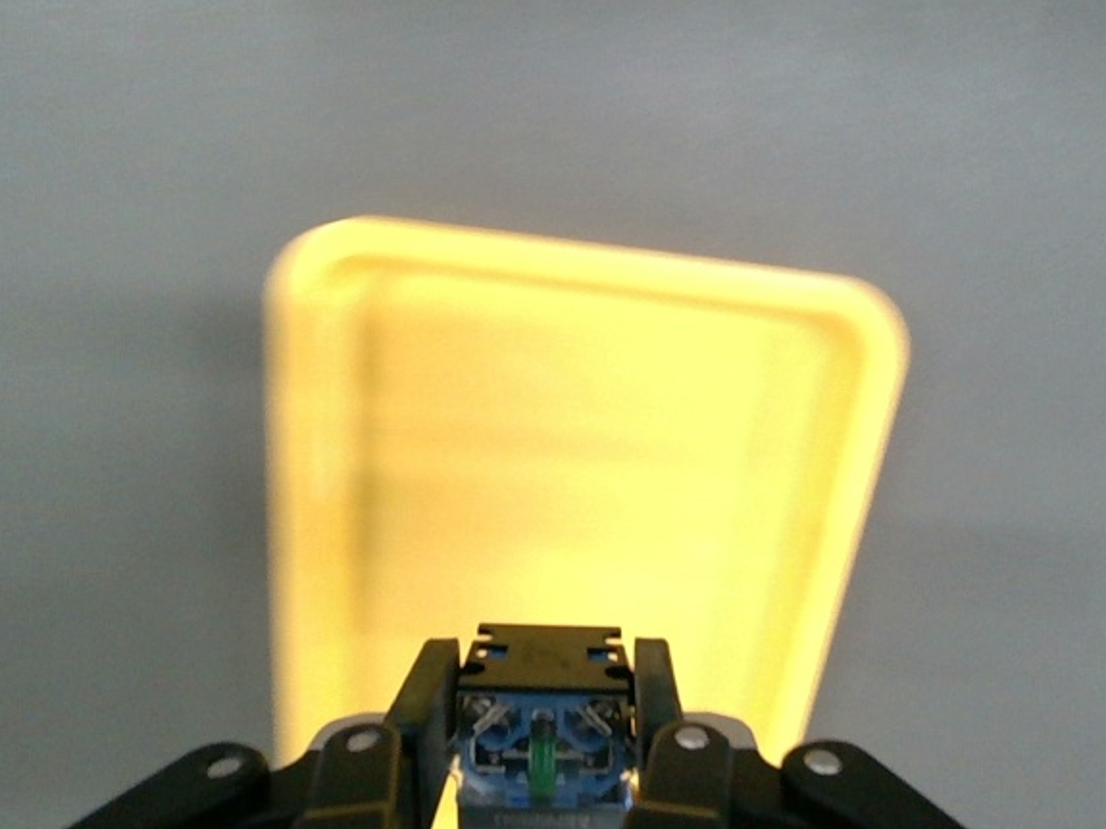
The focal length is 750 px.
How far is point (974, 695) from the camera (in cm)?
39.9
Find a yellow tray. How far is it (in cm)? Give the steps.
Position in the image: (527, 427)
Opposite edges: (272, 489), (870, 489)
Span in pixels = 870 - 272 = 598 px
Physical span: about 27.2 cm
Depth = focal length * physical span / span in pixels = 750 * 27.2 / 598 = 34.1 cm
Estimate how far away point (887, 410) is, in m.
0.32
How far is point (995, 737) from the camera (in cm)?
40.8
